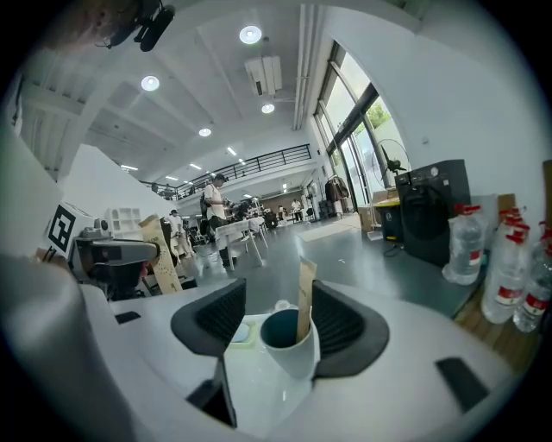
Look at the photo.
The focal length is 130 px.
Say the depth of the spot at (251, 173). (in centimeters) 607.0 cm
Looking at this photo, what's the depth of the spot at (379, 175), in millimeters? 2402 mm
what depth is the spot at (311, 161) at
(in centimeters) 559.4 cm
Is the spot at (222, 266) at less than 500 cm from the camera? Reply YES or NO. YES
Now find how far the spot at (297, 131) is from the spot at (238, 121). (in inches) 117.7 in
